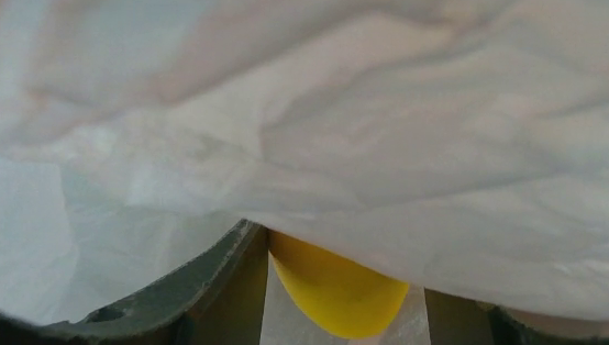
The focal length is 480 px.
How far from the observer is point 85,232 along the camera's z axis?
8.31 inches

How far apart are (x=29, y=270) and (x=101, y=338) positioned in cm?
19.4

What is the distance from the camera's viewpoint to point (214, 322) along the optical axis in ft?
0.271

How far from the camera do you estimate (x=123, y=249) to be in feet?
0.670

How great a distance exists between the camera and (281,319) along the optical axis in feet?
0.581

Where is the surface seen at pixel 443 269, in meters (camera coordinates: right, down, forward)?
(0.031, 0.022, 0.105)

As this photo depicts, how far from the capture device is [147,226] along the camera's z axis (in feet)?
0.666

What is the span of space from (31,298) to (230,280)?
0.157 meters

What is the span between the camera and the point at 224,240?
4.75 inches

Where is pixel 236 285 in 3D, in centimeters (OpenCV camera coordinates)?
(-1.3, 2.3, 9.9)

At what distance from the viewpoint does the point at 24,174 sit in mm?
232

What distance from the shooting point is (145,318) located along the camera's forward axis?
0.243 ft

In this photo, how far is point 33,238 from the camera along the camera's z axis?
217mm

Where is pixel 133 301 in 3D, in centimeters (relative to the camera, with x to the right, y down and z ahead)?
(-2.9, 2.2, 8.6)
